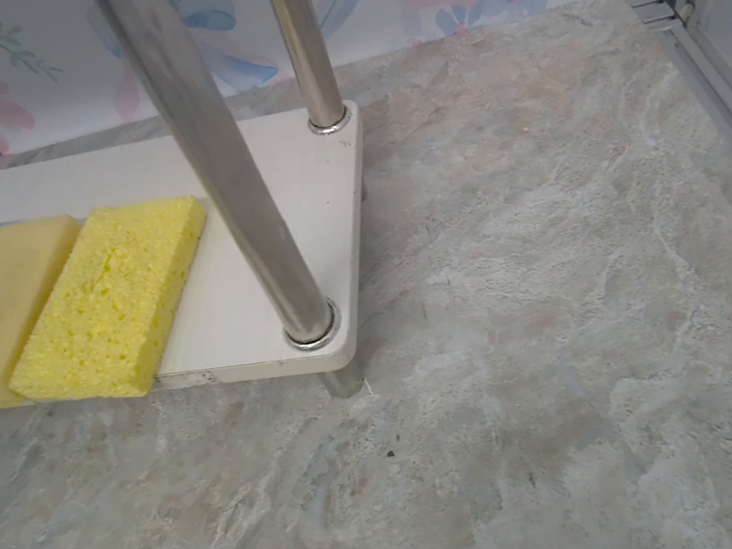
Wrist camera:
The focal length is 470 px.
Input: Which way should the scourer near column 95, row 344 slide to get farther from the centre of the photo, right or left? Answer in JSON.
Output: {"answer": "left"}
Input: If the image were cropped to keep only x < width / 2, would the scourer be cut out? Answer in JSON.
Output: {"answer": "no"}
